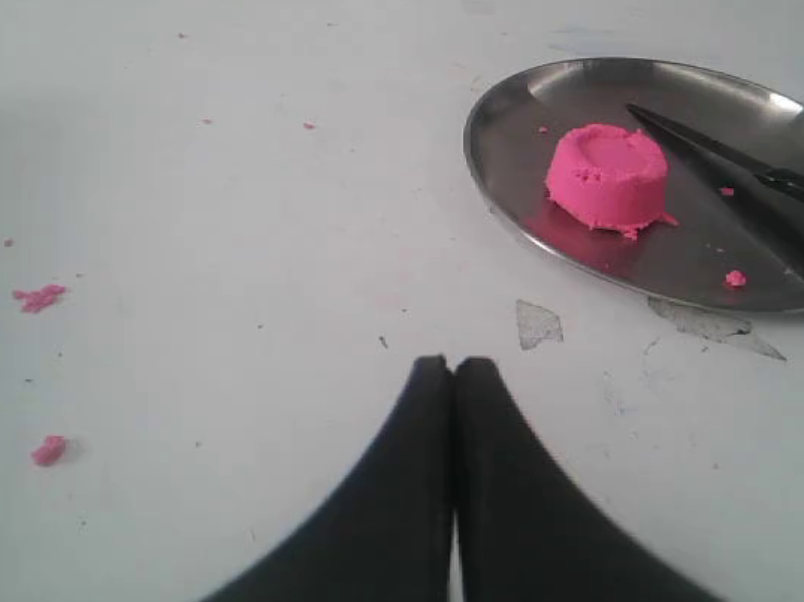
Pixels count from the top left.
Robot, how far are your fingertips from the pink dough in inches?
The pink dough is 10.9in away.
